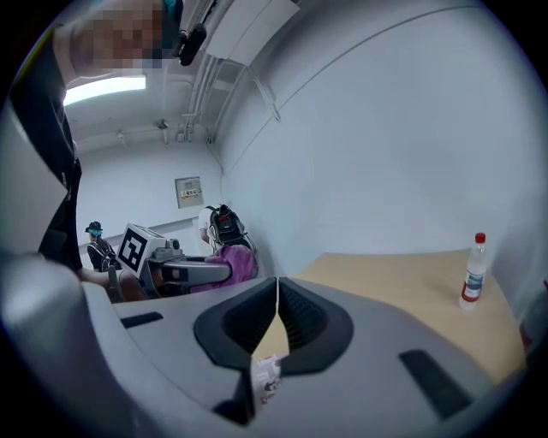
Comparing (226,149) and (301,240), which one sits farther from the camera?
(226,149)

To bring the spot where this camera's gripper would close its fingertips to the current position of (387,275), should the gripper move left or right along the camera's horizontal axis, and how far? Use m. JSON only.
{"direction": "right", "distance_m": 0.561}

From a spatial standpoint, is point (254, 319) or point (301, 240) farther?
point (301, 240)

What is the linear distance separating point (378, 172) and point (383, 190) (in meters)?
0.111

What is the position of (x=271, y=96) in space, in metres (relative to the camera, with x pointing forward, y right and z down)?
(1.182, -0.055, -1.397)

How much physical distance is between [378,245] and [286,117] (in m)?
1.349

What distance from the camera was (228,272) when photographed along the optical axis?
0.584 feet

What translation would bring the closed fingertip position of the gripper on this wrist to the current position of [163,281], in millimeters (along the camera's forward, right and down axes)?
(45, -170, 49)

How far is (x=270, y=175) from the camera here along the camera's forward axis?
4.860 ft

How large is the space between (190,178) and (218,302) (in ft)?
9.811

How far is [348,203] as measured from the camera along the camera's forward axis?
2.737 feet

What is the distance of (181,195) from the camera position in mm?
2187

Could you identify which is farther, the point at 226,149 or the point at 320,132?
the point at 226,149

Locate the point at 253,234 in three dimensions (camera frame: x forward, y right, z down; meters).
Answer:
(2.111, -0.363, 0.311)

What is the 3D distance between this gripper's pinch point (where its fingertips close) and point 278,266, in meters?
1.724

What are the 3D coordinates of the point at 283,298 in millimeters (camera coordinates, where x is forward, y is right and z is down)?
(91, 6, 65)

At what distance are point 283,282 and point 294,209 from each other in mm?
1211

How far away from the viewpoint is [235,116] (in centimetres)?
184.4

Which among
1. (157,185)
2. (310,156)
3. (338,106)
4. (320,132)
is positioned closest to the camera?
(338,106)

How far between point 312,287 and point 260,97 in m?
1.985

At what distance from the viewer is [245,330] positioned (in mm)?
64

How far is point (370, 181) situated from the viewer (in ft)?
2.257

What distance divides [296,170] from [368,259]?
3.051ft

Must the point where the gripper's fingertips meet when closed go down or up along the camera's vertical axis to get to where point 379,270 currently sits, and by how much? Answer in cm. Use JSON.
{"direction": "down", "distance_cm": 24.0}

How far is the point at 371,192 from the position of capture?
27.45 inches

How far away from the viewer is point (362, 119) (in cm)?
61.3

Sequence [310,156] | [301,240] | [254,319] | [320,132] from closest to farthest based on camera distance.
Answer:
[254,319], [320,132], [310,156], [301,240]
